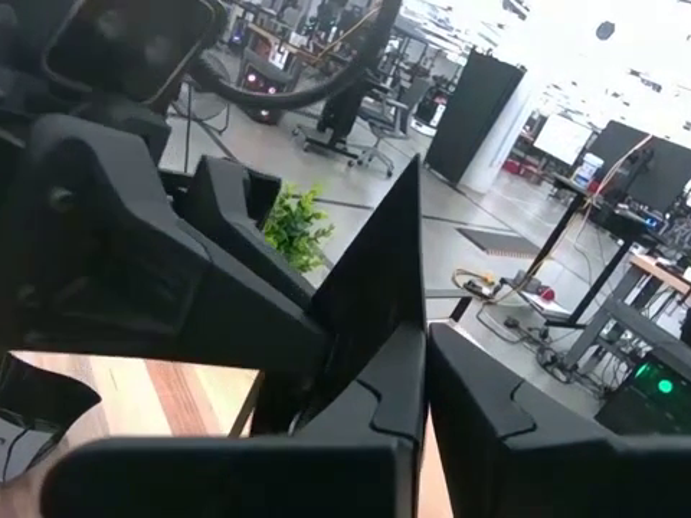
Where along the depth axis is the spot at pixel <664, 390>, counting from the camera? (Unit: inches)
90 in
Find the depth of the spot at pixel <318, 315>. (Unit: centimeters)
13 cm
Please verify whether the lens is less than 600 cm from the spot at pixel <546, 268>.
yep
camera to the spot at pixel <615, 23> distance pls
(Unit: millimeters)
4151 mm
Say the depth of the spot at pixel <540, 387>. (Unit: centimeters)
248 cm
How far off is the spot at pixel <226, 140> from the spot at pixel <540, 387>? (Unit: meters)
2.86 m
